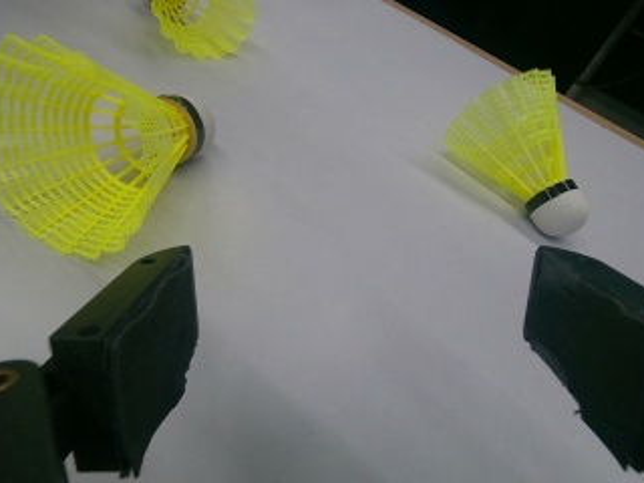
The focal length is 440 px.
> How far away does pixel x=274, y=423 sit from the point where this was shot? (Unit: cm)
~12 cm
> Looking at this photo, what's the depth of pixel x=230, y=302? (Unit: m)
~0.15 m
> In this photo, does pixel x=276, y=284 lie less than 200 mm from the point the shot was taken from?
Yes
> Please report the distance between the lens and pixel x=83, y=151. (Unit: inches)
~6 in
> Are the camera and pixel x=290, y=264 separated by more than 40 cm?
No
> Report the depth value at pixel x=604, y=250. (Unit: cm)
~24 cm
